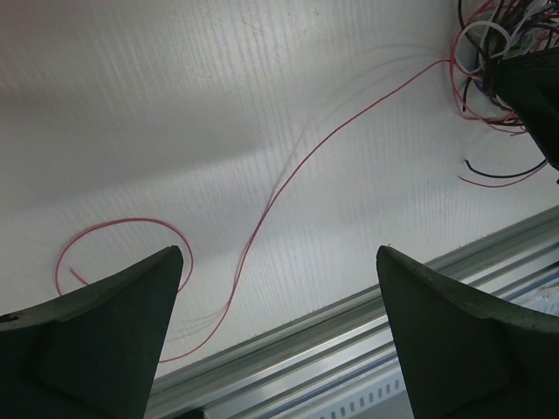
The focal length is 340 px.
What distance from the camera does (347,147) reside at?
8.81 inches

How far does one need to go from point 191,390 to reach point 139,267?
0.692 ft

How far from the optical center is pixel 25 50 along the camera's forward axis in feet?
0.513

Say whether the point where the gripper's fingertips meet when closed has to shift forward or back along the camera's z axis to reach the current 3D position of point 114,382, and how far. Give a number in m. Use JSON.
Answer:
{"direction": "back", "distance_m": 0.057}

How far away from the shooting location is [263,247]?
24.1 centimetres

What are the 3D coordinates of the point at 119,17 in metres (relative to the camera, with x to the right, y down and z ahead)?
(-0.072, -0.095, 0.160)

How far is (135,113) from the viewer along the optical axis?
0.592 feet

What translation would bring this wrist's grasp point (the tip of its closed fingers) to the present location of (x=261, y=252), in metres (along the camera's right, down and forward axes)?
(-0.006, 0.007, 0.093)

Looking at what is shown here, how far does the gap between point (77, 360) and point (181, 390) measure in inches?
9.33

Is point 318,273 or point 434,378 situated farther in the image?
point 318,273

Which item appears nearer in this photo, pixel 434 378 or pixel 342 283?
pixel 434 378

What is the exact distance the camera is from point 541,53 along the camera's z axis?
0.199m

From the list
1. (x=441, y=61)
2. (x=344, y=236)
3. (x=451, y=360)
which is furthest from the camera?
(x=344, y=236)

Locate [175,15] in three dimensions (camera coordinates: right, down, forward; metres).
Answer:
(-0.047, -0.100, 0.166)

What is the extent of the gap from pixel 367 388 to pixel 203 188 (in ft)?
0.947

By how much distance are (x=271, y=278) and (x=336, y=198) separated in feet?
0.251

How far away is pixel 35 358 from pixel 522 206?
0.363 meters

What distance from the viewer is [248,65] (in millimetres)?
185

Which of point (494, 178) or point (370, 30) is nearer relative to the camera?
point (370, 30)

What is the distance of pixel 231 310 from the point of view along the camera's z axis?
25.8 cm

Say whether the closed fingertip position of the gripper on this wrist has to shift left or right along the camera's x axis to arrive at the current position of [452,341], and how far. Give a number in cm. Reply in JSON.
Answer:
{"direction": "right", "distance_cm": 4.7}

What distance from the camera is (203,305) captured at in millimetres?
250

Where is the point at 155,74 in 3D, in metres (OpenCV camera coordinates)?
(-0.059, -0.074, 0.175)

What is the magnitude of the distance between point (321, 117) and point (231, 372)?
0.221m

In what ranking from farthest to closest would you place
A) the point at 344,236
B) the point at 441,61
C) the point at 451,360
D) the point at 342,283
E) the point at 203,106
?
the point at 342,283, the point at 344,236, the point at 441,61, the point at 203,106, the point at 451,360

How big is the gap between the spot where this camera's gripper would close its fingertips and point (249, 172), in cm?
7.9

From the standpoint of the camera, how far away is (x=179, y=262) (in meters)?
0.150
